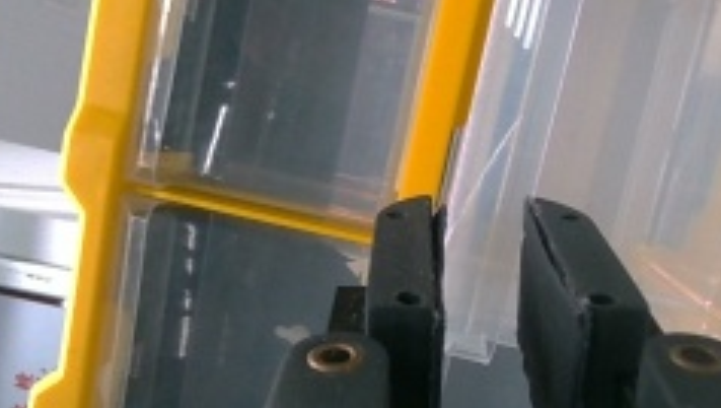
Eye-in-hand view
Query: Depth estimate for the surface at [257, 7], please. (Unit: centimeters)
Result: approx. 20.9cm
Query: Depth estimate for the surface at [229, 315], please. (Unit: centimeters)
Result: approx. 22.0cm
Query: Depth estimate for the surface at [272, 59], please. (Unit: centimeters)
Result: approx. 21.0cm
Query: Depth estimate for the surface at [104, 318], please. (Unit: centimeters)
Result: approx. 20.8cm
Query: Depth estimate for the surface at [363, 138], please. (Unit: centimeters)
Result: approx. 20.9cm
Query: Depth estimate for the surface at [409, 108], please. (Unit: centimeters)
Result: approx. 20.6cm
